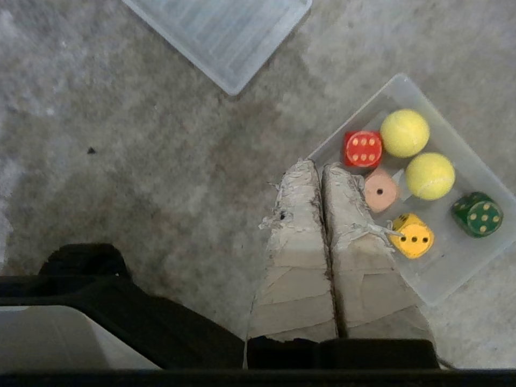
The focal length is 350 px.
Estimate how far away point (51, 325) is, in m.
0.303
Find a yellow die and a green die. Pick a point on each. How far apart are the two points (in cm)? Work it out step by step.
Yellow die: at (413, 243), depth ≈ 46.9 cm
Green die: at (475, 210), depth ≈ 46.1 cm
Offset across the image ≈ 9.3 cm
Depth offset = 46.9 - 46.1 = 0.8 cm
Total distance = sqrt(offset across the image^2 + depth offset^2) = sqrt(9.3^2 + 0.8^2) = 9.3 cm
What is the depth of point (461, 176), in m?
0.487
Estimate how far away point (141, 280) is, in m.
0.554
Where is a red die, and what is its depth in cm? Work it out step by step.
Pixel: (363, 141)
Opposite edges: (344, 149), (381, 149)
Apparent size = 381 - 344 = 37 px
True size ≈ 4.9 cm
Distance = focal length * true size / apparent size = 350 * 4.9 / 37 = 46.4 cm
